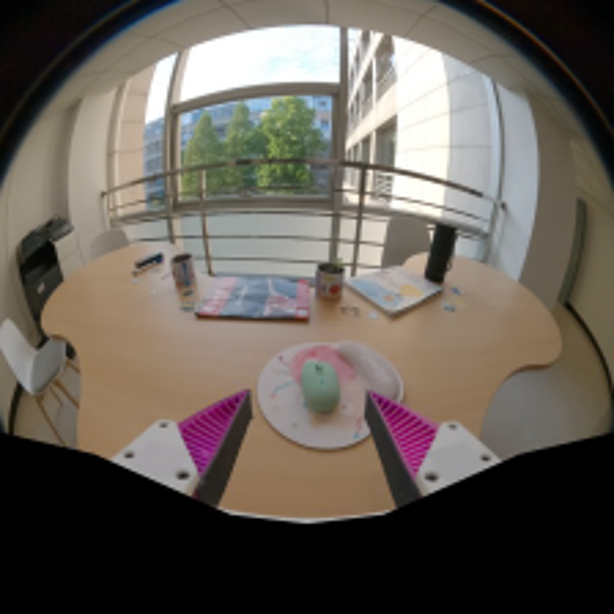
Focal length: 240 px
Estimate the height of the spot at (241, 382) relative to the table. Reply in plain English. Relative to the table, the height of the spot at (241, 382) is 0.0 inches.
